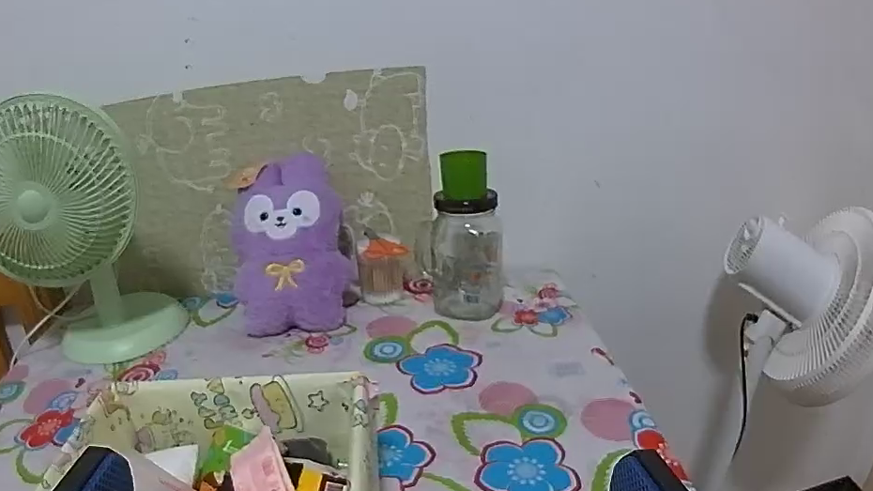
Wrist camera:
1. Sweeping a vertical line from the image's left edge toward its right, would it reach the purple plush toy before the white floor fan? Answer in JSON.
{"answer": "yes"}
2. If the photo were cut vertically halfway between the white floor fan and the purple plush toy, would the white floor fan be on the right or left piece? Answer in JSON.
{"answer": "right"}
